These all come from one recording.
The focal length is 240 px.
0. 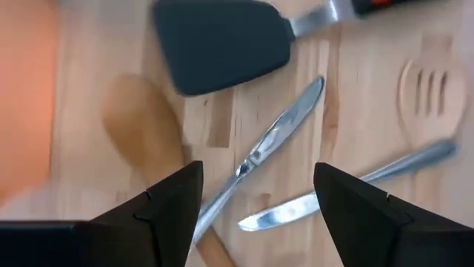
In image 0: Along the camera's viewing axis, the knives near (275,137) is 24.6 centimetres out.
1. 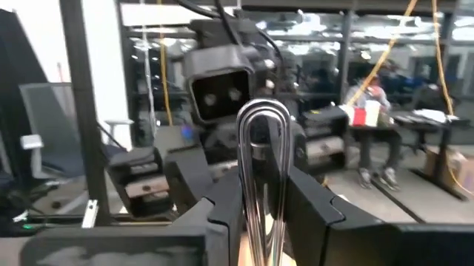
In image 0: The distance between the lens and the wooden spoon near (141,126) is 23.5 centimetres.
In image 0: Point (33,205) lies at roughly 23.0 centimetres from the camera.
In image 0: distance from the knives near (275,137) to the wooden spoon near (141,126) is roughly 13.4 centimetres
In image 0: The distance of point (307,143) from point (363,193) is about 18.0 centimetres.
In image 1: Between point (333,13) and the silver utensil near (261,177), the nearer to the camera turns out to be the silver utensil near (261,177).
